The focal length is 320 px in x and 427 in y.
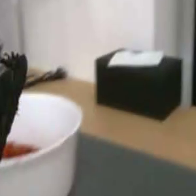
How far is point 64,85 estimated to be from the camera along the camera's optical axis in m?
0.995

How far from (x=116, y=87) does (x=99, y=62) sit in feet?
0.215

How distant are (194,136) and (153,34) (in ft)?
0.867

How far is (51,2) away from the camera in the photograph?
1049 millimetres

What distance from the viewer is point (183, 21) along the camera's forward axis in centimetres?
97.5

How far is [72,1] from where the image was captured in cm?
99.8

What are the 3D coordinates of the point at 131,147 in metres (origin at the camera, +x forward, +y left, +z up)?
(0.656, -0.070, -0.075)

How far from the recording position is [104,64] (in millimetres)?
803

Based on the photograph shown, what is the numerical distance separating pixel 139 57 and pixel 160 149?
8.26 inches

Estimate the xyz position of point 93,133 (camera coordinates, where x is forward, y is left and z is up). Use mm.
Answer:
(718, 7, -58)

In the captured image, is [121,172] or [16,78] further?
[121,172]

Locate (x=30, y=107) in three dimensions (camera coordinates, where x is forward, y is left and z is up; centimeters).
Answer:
(63.5, 12.8, -1.2)

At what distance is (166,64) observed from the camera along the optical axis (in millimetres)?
770

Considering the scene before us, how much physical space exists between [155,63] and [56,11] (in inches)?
17.01

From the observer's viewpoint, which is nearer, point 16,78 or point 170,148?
point 16,78

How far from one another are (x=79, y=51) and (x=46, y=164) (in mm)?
597

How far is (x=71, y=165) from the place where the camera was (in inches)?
19.59

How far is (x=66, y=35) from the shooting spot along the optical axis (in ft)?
3.413

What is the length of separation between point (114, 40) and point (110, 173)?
418mm

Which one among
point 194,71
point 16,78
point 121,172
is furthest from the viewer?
point 194,71

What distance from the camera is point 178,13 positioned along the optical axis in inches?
37.23

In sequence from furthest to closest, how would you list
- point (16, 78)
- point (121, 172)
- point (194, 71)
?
point (194, 71) > point (121, 172) > point (16, 78)
